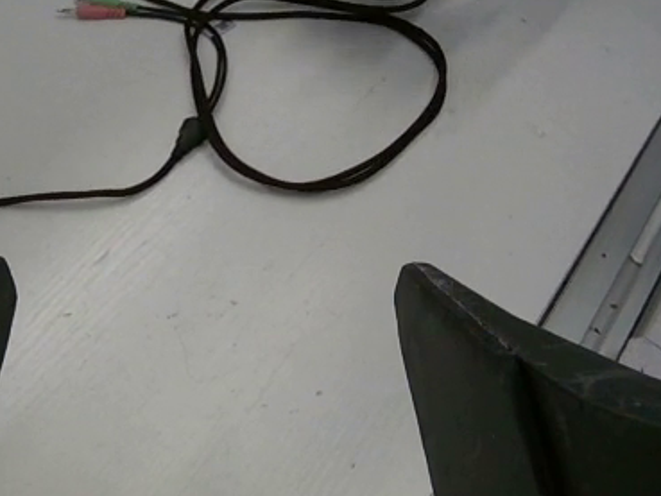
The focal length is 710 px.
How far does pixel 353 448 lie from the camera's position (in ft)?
1.159

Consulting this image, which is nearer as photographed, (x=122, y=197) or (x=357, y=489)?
(x=357, y=489)

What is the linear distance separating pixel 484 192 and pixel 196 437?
0.714ft

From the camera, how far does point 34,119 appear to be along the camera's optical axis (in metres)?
0.423

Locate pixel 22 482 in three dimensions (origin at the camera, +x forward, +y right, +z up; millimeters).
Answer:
(326, -147, -113)

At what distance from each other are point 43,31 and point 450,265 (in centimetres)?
31.3

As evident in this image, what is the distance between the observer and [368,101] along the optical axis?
455 millimetres

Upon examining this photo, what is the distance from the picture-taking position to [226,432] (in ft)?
1.146

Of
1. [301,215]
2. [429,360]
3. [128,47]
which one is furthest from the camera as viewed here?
[128,47]

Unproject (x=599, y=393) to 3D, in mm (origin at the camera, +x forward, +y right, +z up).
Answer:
(84, 29, -16)

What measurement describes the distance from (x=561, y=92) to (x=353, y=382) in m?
0.242

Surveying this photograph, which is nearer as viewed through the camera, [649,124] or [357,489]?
[357,489]

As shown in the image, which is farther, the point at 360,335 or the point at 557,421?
the point at 360,335

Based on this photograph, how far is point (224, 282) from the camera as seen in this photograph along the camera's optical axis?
386mm

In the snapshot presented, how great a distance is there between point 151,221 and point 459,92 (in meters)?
0.216

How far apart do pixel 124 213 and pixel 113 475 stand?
0.145 meters

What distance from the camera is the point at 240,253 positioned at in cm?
39.6

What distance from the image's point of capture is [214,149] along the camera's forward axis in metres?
0.420

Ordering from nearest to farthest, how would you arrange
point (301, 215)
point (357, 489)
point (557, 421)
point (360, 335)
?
point (557, 421) < point (357, 489) < point (360, 335) < point (301, 215)

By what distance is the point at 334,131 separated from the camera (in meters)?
0.441

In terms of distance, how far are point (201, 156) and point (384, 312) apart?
143 mm

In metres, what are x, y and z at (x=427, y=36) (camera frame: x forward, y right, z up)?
(0.480, 0.065, 0.143)

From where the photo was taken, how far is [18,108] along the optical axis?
425 millimetres
